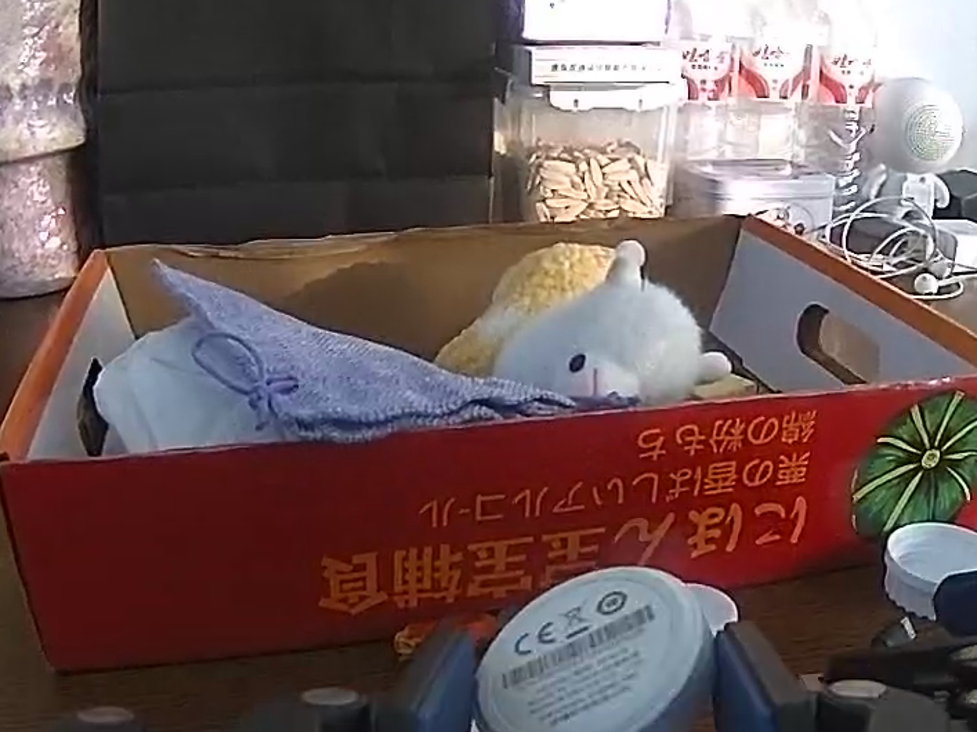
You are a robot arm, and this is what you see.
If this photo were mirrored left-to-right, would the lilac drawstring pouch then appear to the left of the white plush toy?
no

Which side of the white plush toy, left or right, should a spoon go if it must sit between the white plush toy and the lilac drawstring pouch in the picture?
left

